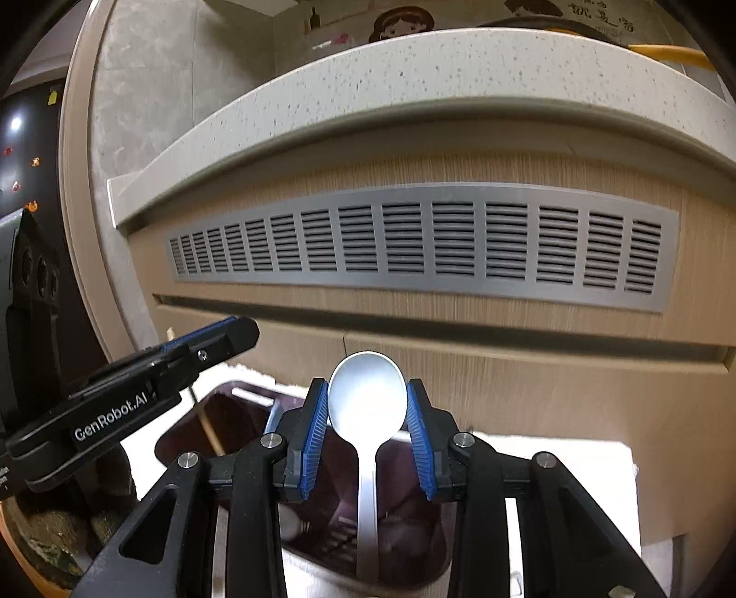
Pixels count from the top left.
Ranking pixel 370,318 and pixel 561,259 by depth, the farther comes out as pixel 370,318.
The range from the camera to pixel 478,455 is 6.7 centimetres.
Seen from the camera, pixel 322,125 lies at a depth of 16.8 centimetres.
